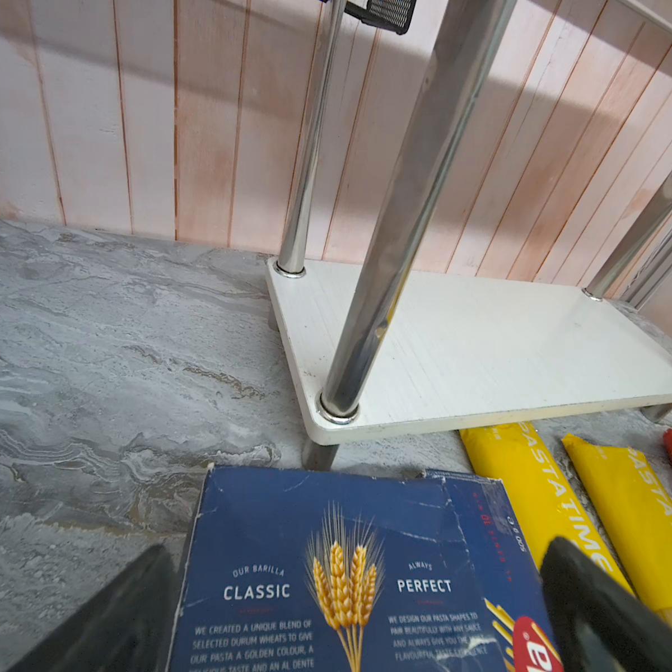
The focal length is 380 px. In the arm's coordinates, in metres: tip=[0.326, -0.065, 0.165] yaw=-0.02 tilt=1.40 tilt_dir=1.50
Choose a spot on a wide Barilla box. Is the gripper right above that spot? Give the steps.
Wide Barilla box: at (343, 572)
Where the gripper would land: (302, 661)
Gap right in the image ≈ 0.015 m
Gap up in the image ≈ 0.032 m
Image right, in the arm's axes = (cos(yaw), sin(yaw)) = (cos(-0.02), sin(-0.02)) = (1.000, -0.020)
Image up, in the arm's axes = (-sin(yaw), cos(yaw)) = (0.020, 1.000)
Move = gap right × image right + gap up × image up = 0.015 × (1.000, -0.020) + 0.032 × (0.020, 1.000) = (0.016, 0.032) m
New position = tip + move = (0.326, -0.065) + (0.016, 0.032) = (0.342, -0.033) m
Distance to move = √(0.016² + 0.032²) = 0.036 m
Lined up (within 0.02 m)? 0.036 ≥ 0.02, so no
